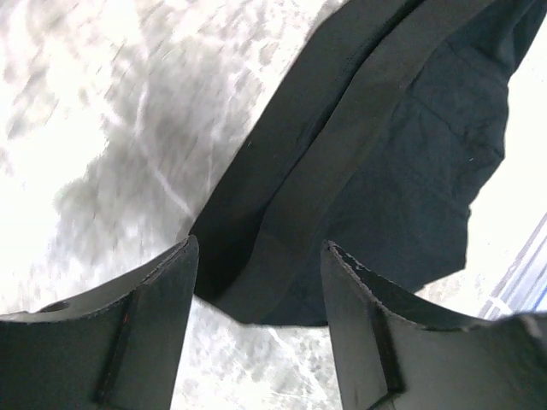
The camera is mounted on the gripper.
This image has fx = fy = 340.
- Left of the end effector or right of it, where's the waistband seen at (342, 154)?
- Right
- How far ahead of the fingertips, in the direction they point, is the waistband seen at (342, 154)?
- ~8.5 cm
